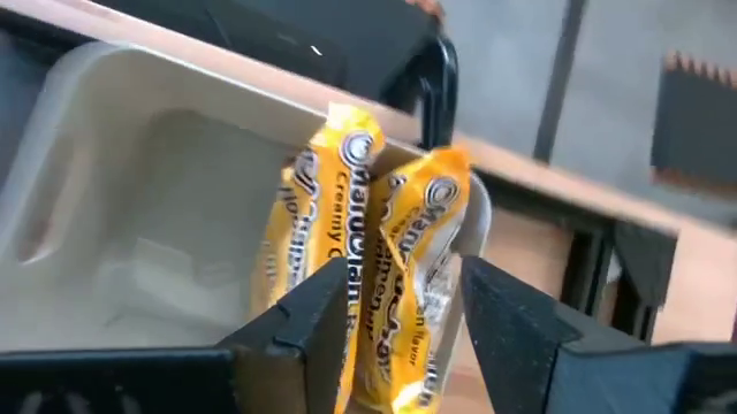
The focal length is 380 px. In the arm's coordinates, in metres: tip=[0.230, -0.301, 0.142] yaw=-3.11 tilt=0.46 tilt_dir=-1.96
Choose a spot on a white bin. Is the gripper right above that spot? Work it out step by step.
White bin: at (136, 197)
Spot straight below the gripper: (372, 259)
Gap right in the picture ≈ -0.131 m
Gap up in the picture ≈ 0.032 m
Picture right, in the arm's axes = (cos(yaw), sin(yaw)) = (cos(-3.11), sin(-3.11)) = (-1.000, -0.032)
Picture up, in the arm's axes = (-sin(yaw), cos(yaw)) = (0.032, -1.000)
Move = gap right × picture right + gap up × picture up = -0.131 × (-1.000, -0.032) + 0.032 × (0.032, -1.000) = (0.132, -0.028) m
New position = tip + move = (0.230, -0.301) + (0.132, -0.028) = (0.362, -0.329) m
Length of the move = √(0.132² + (-0.028)²) = 0.135 m
Lined up (within 0.02 m)? 0.135 ≥ 0.02, so no
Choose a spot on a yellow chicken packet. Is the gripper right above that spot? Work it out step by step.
Yellow chicken packet: at (316, 230)
Spot straight below the gripper: (372, 259)
Gap right in the picture ≈ -0.026 m
Gap up in the picture ≈ 0.012 m
Picture right, in the arm's axes = (cos(yaw), sin(yaw)) = (cos(-3.11), sin(-3.11)) = (-1.000, -0.032)
Picture up, in the arm's axes = (-sin(yaw), cos(yaw)) = (0.032, -1.000)
Move = gap right × picture right + gap up × picture up = -0.026 × (-1.000, -0.032) + 0.012 × (0.032, -1.000) = (0.026, -0.011) m
New position = tip + move = (0.230, -0.301) + (0.026, -0.011) = (0.256, -0.312) m
Length of the move = √(0.026² + (-0.011)²) = 0.028 m
Lined up (within 0.02 m)? 0.028 ≥ 0.02, so no
